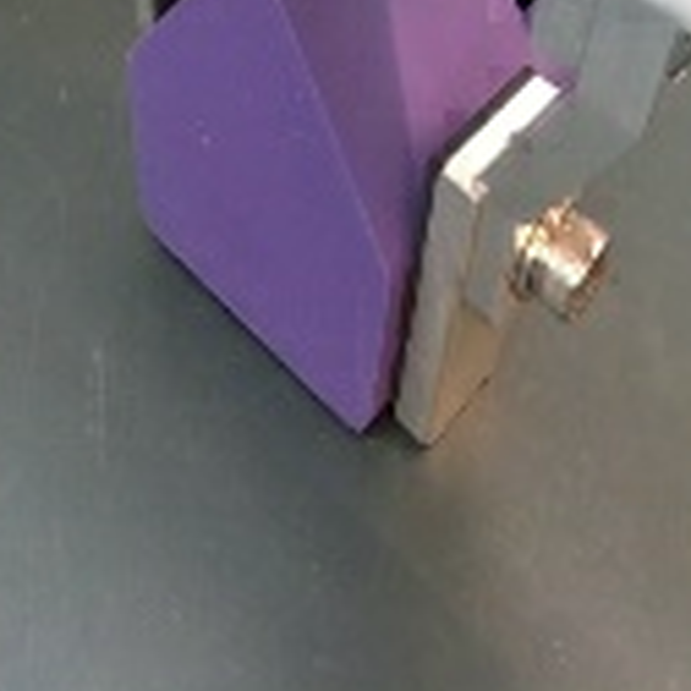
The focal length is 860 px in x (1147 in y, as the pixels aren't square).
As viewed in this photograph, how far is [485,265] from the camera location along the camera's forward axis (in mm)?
120

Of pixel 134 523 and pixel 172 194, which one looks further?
pixel 172 194

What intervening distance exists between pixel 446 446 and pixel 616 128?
47 millimetres

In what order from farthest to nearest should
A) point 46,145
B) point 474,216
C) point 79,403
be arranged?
point 46,145 → point 79,403 → point 474,216

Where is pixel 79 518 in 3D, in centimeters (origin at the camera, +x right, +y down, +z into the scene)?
(-4.0, 2.0, 12.6)

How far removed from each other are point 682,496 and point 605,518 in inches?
0.51

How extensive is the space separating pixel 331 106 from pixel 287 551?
4.8 centimetres

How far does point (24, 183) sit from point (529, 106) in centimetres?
9.4

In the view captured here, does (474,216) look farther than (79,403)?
No

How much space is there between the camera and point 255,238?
13.9cm

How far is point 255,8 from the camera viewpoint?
119 millimetres

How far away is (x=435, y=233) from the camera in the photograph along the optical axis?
12.0 centimetres

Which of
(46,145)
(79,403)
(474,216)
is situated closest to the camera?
(474,216)

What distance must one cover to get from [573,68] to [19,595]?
9.1cm

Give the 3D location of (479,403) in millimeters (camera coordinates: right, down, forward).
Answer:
(21, 7, 143)

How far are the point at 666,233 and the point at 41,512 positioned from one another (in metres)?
0.117

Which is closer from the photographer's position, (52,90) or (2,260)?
(2,260)

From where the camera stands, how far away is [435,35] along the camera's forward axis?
0.439ft

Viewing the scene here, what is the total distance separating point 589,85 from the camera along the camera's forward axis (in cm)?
10.7

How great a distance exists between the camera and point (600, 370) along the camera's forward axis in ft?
0.486

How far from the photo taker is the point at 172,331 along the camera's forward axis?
0.145 meters

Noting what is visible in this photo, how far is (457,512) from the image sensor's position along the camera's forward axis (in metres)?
0.132

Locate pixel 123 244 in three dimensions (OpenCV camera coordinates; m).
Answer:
(-0.040, -0.014, 0.154)
